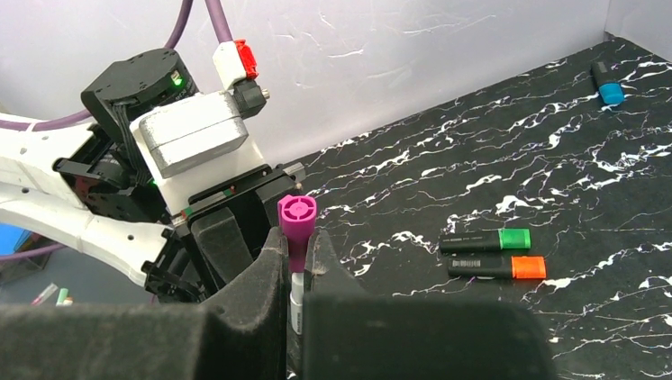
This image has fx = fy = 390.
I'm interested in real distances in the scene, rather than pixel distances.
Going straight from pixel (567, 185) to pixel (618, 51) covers 0.326 meters.
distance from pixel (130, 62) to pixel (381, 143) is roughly 0.495 meters
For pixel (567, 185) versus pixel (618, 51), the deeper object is pixel (618, 51).
